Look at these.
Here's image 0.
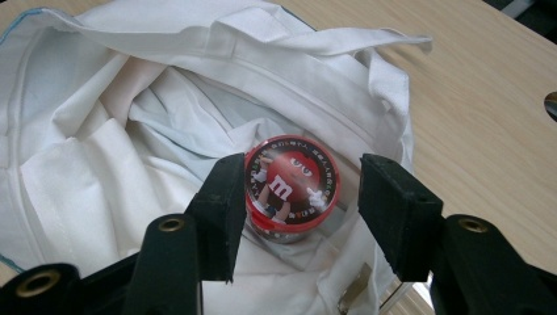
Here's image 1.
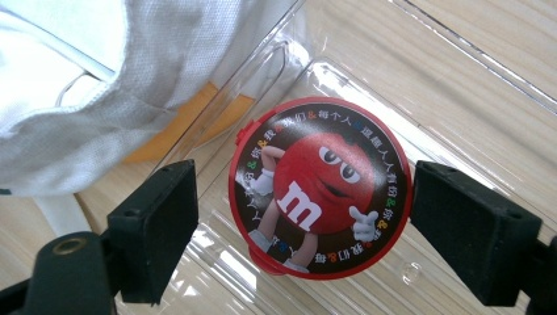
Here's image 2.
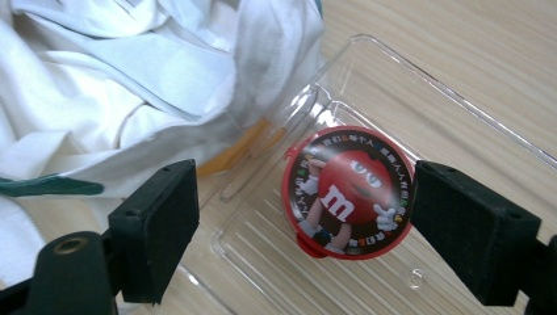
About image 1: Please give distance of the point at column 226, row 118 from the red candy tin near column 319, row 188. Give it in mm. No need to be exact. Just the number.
85
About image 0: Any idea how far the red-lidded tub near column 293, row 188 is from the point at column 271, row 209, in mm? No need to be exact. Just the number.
19
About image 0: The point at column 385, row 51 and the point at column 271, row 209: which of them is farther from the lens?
point at column 385, row 51
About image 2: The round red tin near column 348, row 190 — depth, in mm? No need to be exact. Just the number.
131
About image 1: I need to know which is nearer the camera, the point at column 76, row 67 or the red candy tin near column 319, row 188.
red candy tin near column 319, row 188
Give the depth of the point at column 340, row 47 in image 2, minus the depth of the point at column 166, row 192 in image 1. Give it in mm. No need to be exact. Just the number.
170
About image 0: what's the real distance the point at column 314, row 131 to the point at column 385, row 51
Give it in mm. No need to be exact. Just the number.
173
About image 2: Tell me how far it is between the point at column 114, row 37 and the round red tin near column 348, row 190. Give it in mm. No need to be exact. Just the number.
220
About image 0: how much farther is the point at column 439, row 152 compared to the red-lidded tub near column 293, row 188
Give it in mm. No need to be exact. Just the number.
108
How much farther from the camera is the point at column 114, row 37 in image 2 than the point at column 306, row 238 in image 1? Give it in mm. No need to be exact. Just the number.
131
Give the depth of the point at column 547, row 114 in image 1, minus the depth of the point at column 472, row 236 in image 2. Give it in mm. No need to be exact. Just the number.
106
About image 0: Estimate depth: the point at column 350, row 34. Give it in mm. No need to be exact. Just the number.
231
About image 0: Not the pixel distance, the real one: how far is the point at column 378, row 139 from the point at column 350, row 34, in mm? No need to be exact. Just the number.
96
